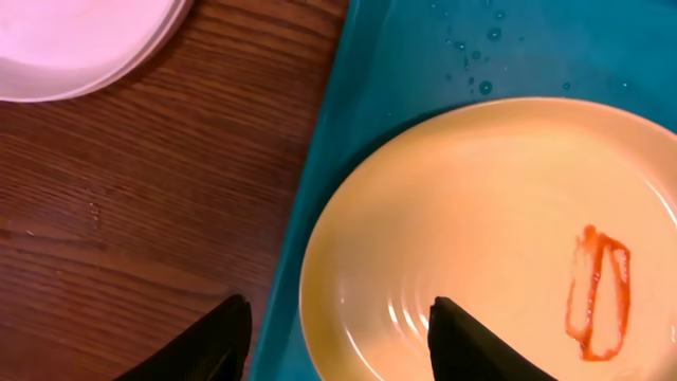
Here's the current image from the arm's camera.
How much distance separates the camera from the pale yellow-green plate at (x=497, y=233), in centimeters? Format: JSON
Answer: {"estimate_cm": 15.6}
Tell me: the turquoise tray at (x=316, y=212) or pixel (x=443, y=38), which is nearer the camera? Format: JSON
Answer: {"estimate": "pixel (x=443, y=38)"}
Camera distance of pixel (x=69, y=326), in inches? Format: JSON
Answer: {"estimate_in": 8.5}
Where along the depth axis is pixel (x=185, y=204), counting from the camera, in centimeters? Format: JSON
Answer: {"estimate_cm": 18.4}
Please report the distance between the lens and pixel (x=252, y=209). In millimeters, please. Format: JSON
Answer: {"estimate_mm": 180}
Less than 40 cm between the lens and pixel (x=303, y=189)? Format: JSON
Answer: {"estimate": true}
